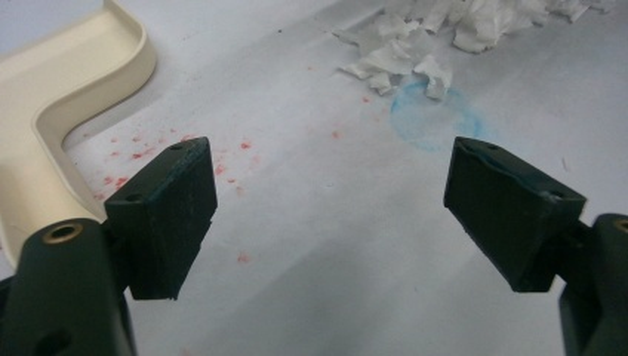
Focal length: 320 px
the surface at (256, 267) observed depth (cm): 12.8
the surface at (348, 212) range from camera (cm): 13.9
less depth (the surface at (501, 196) vs the dustpan near (67, 97)): surface at (501, 196)
the surface at (502, 114) depth from viewpoint (cm): 16.5
camera depth of the surface at (258, 116) (cm): 17.2
distance camera to the surface at (236, 160) (cm): 15.7
